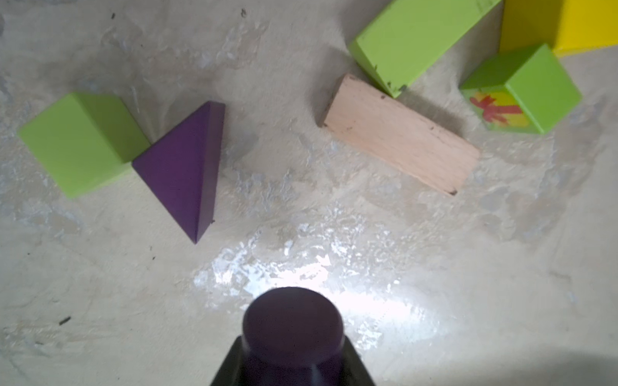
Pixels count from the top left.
Q: dist the purple wedge @ 186,168 to the green cube @ 80,144?
A: Roughly 0.041 m.
Q: Of the two, the surface at 344,359 and the green bar @ 426,28, which is closest to the camera?
A: The surface at 344,359 sits closer.
Q: Need to know the nearer one: the surface at 437,285 or the bare wooden bar @ 399,136.
A: Looks like the bare wooden bar @ 399,136.
Q: Find out if the purple wedge @ 186,168 is farther than 0.071 m from the camera
Yes or no?
A: Yes.
